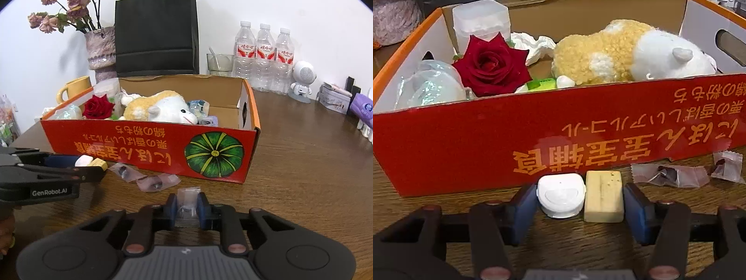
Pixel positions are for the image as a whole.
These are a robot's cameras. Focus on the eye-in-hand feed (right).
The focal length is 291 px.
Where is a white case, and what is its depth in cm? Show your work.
Location: (561, 194)
Edges: (561, 174), (561, 219)
Size in the image = 219 - 174 = 45 px
Real size: about 2.7 cm
Depth = focal length * real size / size in the image = 291 * 2.7 / 45 = 17.5 cm
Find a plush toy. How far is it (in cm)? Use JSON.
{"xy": [633, 57], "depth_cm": 23.3}
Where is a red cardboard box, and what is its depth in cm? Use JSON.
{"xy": [583, 139], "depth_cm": 16.4}
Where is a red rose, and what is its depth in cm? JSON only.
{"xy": [490, 65], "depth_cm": 20.1}
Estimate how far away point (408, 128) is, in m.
0.133
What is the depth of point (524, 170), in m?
0.171
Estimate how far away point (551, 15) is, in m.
0.339
